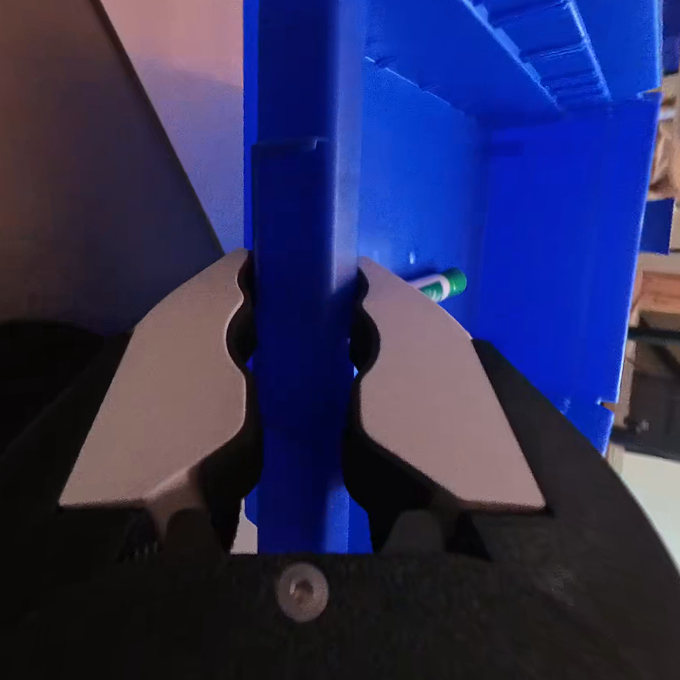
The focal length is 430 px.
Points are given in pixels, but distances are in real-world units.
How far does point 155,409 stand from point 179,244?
0.113 m

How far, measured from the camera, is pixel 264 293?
0.380 feet

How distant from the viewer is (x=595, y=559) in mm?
63

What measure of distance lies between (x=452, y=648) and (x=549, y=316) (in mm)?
309

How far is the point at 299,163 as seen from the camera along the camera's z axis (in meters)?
0.100

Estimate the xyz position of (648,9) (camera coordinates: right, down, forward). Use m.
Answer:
(0.118, -0.129, 0.164)

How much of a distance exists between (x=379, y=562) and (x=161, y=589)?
25 mm

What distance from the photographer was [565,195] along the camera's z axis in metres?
0.300

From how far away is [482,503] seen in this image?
0.068 meters

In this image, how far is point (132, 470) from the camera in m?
0.067

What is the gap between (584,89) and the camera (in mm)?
242

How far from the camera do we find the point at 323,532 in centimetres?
12.6

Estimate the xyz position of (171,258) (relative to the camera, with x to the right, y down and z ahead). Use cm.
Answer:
(-7.0, -3.4, 16.8)

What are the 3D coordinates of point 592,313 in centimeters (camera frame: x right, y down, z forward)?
(16.8, -2.2, 31.1)

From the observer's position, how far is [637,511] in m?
0.069
